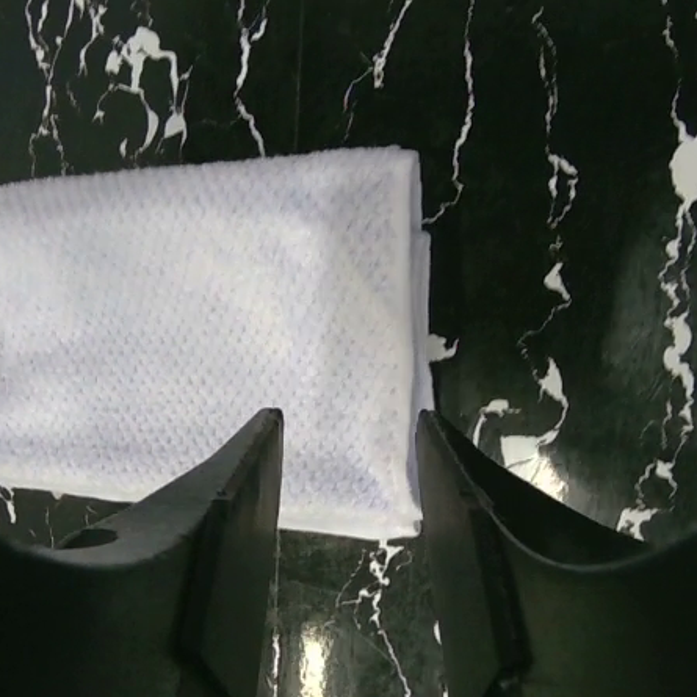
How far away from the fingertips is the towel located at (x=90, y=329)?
Approx. 13.3 cm
